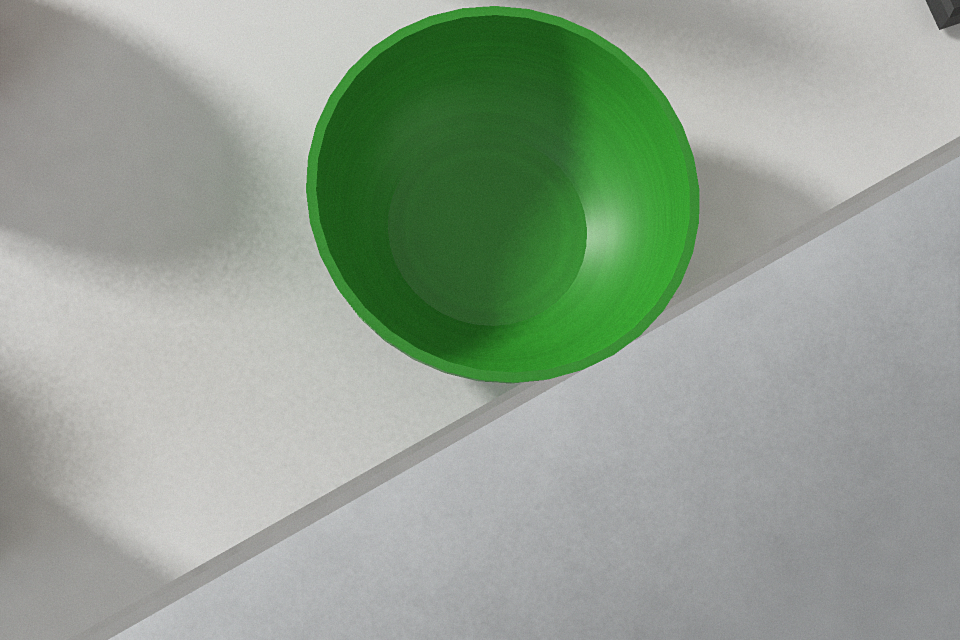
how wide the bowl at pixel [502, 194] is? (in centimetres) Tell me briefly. The bowl at pixel [502, 194]: about 11.7cm.
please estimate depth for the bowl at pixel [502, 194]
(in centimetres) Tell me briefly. Around 70.4cm.
